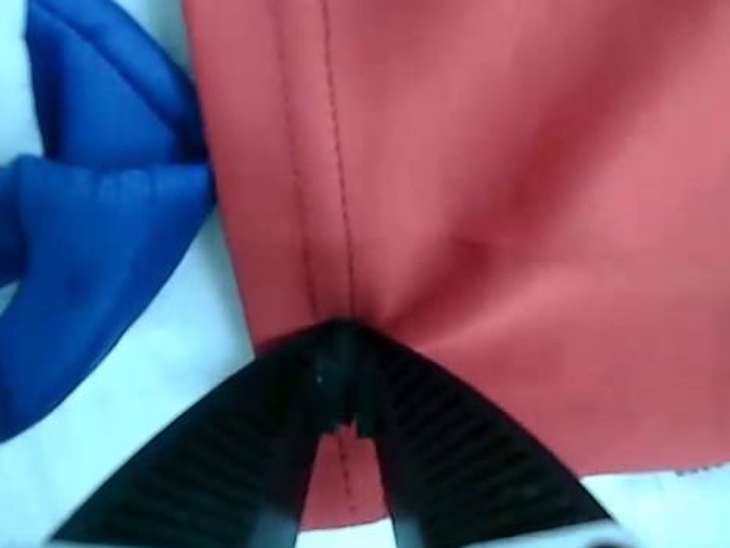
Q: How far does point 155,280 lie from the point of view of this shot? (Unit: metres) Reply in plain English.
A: It's about 0.104 m away.
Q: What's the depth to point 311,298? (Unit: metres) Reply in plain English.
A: It's 0.120 m away.
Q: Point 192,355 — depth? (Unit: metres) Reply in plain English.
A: Roughly 0.126 m from the viewpoint.
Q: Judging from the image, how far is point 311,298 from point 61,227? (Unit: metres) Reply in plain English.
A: Approximately 0.042 m.
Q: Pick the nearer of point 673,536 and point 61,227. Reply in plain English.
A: Point 61,227, by the look of it.
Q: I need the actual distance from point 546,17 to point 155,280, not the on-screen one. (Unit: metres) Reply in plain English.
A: 0.068 m or so.
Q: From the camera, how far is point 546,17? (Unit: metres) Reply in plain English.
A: Estimated at 0.100 m.
